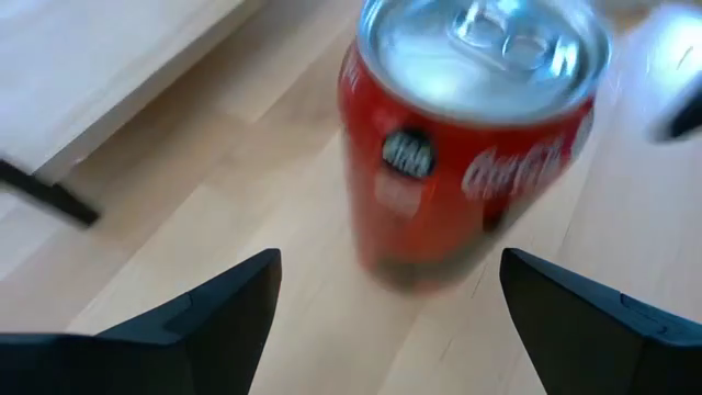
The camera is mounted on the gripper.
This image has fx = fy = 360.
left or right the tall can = Right
